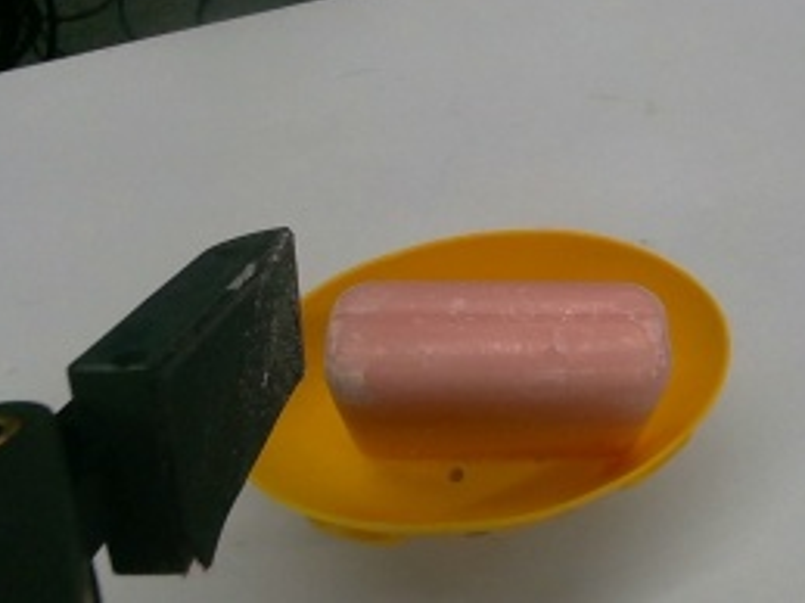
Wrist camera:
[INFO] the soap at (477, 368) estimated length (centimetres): 7.5
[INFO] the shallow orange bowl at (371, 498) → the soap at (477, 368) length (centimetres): 5.8
